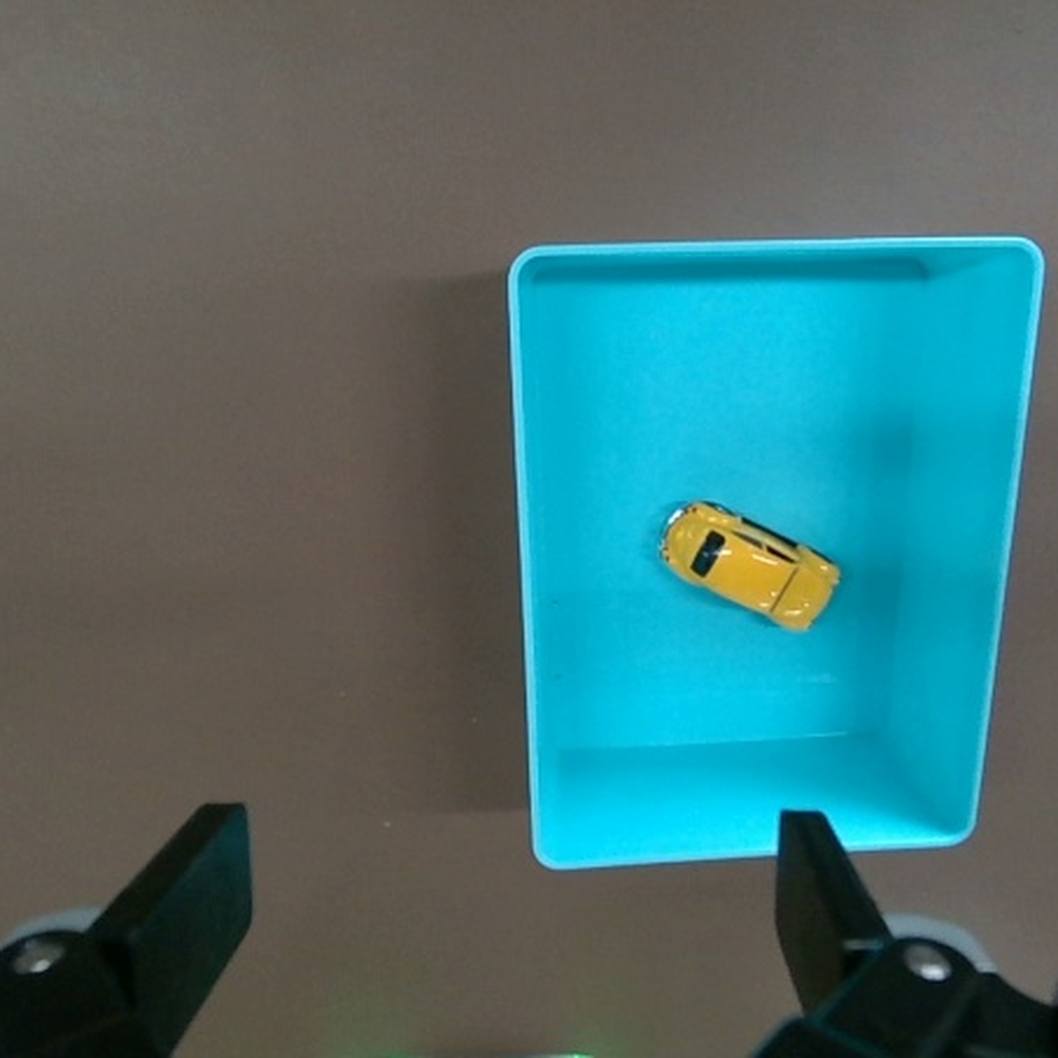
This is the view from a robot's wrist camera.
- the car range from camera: 51.2 centimeters
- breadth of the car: 4.5 centimeters
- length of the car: 10.7 centimeters
